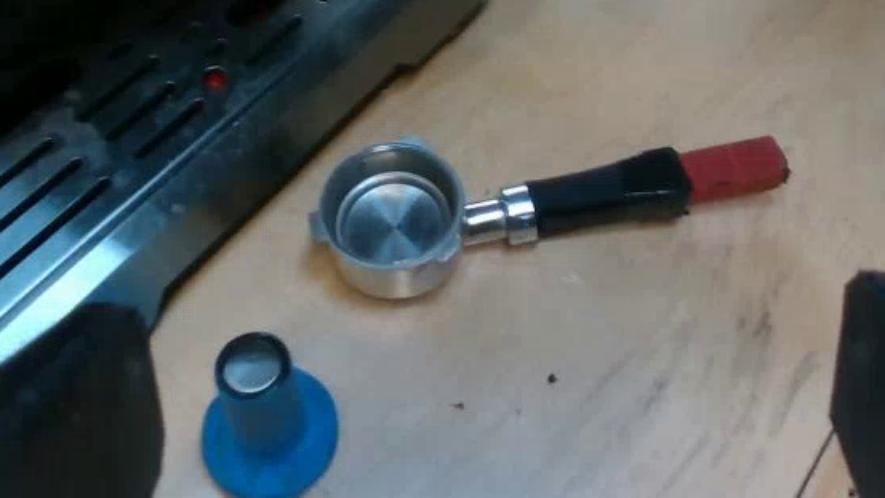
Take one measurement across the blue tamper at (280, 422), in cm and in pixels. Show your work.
Actual size ≈ 4.9 cm
Edge pixels: (208, 406), (336, 435)
Apparent size = sqrt((336 - 208)^2 + (435 - 406)^2) = 131 px
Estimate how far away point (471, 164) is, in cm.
45.7
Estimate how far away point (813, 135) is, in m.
0.480
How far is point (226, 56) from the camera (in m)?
0.414
